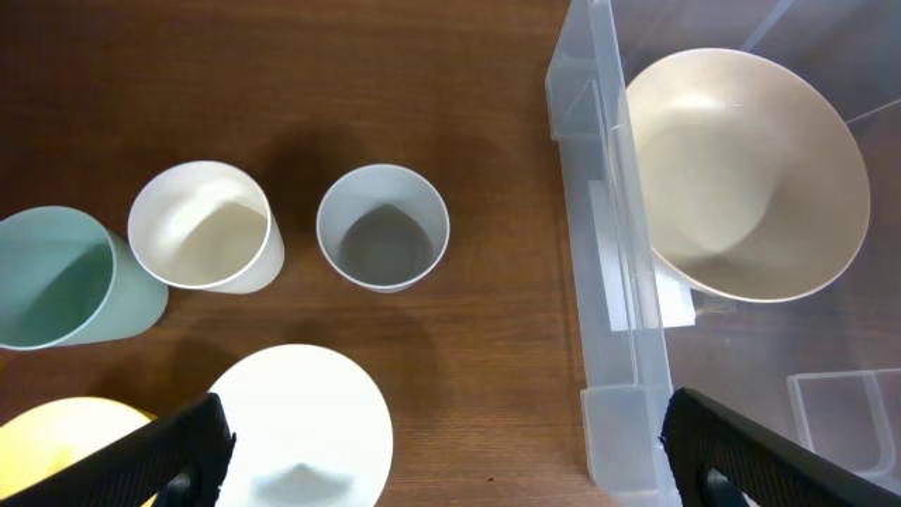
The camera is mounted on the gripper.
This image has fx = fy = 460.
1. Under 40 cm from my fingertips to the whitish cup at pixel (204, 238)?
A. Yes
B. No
A
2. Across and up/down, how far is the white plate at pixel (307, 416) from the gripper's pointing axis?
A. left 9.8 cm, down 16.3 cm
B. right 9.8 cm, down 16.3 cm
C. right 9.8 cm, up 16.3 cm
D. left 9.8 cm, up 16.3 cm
A
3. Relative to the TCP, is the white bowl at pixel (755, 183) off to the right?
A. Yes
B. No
A
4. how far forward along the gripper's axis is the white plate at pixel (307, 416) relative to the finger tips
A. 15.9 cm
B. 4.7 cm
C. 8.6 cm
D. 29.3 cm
A
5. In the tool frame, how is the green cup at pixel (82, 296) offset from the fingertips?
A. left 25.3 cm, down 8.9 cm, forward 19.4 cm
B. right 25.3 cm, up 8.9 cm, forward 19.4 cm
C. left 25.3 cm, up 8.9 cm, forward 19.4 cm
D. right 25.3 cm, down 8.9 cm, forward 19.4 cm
A
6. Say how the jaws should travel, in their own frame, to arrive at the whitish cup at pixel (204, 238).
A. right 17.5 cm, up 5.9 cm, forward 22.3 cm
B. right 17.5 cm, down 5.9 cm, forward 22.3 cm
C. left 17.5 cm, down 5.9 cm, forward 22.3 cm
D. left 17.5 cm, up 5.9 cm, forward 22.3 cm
C
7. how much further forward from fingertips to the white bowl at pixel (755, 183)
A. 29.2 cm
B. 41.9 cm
A
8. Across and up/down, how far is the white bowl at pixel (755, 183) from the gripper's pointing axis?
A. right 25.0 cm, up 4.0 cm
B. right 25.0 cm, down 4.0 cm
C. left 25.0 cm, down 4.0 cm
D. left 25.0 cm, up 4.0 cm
B
